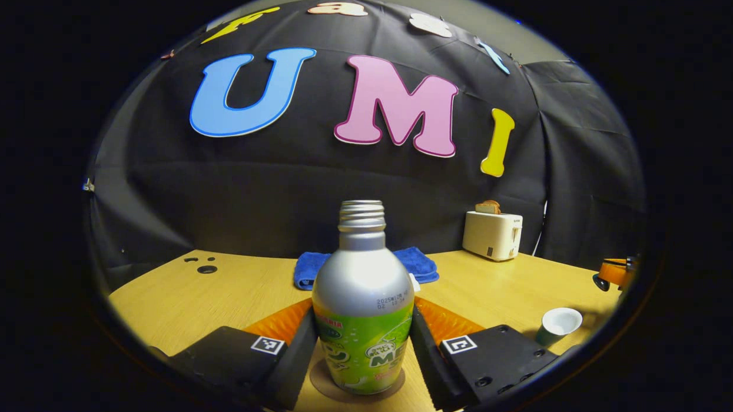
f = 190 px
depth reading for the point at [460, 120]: 475 millimeters
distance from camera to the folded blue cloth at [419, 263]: 442 millimeters
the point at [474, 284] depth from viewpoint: 347 millimeters
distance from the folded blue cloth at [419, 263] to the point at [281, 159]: 430 millimeters
